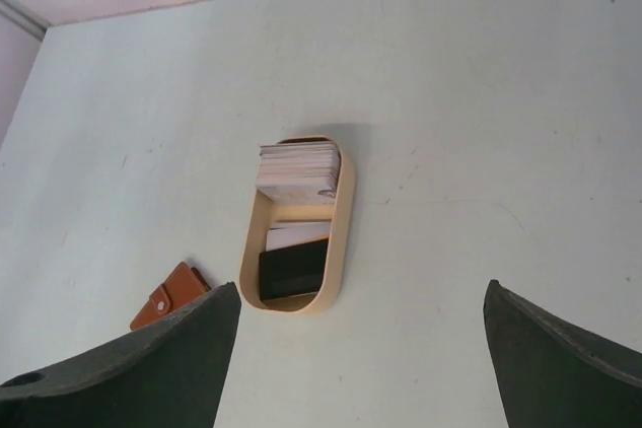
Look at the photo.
To pick up the black card, how wide is it across? (Unit: mm) 54 millimeters.
